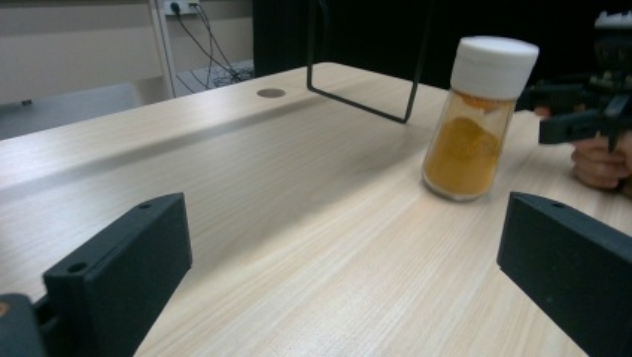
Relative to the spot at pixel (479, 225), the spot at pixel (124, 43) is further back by 1175 mm.
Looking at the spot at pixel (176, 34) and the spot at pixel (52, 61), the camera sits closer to the spot at pixel (52, 61).
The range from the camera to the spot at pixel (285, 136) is 444 mm.
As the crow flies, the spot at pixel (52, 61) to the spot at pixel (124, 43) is 291 mm.
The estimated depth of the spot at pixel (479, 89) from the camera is 275 mm.
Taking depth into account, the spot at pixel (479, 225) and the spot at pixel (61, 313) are 318 mm apart.
